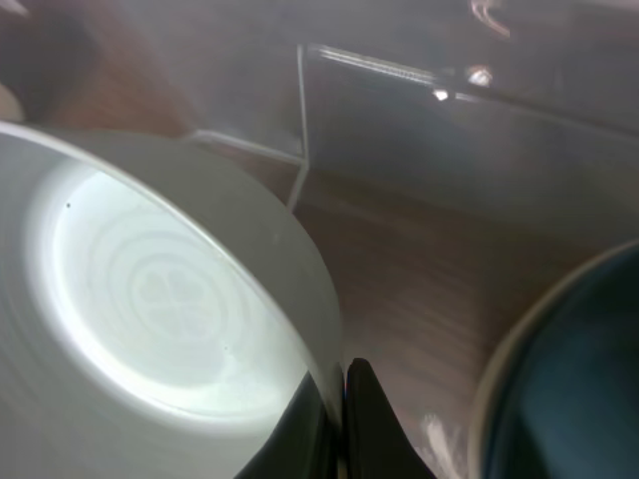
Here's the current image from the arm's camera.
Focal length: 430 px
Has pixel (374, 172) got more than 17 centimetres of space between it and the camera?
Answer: Yes.
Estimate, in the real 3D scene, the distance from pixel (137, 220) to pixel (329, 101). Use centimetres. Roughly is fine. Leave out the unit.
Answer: 15
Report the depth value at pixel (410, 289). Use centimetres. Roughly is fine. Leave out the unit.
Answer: 21
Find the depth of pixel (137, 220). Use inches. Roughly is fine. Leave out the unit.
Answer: 5
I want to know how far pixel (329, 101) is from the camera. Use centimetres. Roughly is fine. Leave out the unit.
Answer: 24
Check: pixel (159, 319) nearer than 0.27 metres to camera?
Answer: Yes.
